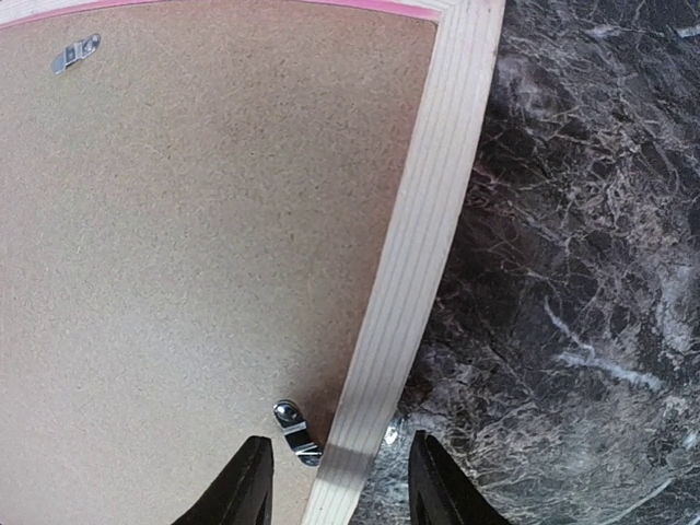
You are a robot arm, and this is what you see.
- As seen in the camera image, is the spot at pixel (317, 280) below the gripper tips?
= no
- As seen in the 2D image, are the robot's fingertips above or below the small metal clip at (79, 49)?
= below
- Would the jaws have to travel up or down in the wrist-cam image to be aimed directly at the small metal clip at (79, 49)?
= up
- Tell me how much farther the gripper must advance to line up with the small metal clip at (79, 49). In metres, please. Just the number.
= 0.061
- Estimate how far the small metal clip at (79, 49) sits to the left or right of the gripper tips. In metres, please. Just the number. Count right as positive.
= -0.097
